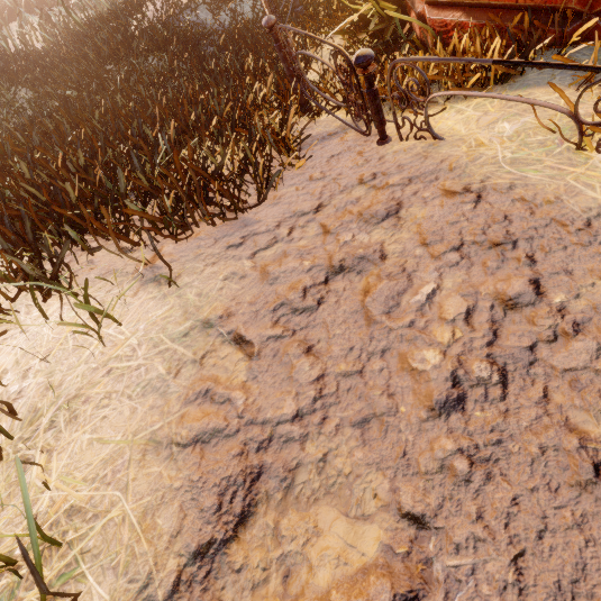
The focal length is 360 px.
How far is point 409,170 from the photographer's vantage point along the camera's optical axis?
238cm

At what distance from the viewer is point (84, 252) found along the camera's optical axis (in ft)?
8.52

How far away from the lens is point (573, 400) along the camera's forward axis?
1030mm

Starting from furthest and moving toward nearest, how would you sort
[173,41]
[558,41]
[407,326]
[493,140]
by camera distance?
[173,41], [558,41], [493,140], [407,326]

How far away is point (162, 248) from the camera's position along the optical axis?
97.0 inches

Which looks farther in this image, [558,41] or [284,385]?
[558,41]

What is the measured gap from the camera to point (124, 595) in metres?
1.12

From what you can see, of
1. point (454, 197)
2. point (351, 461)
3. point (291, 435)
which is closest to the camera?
point (351, 461)

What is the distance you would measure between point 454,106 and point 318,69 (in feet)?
12.1

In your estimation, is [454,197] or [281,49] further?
[281,49]

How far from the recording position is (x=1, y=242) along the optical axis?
6.78 feet

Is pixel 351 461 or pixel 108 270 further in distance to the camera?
pixel 108 270

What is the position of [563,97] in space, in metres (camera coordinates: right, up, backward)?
(1.43, 1.10, -1.81)

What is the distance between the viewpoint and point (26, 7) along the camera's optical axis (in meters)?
14.5

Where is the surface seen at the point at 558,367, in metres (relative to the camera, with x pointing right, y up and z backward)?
(0.82, -0.21, -1.10)

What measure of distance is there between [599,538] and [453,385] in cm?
50

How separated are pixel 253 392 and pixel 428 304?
801mm

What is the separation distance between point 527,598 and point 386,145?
2935 millimetres

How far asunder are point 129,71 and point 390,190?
6.63m

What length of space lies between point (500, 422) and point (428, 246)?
2.92ft

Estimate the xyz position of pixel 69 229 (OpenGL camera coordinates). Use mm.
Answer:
(-1441, 450, -2333)

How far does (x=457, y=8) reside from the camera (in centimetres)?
348

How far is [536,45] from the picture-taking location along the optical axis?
2.63m
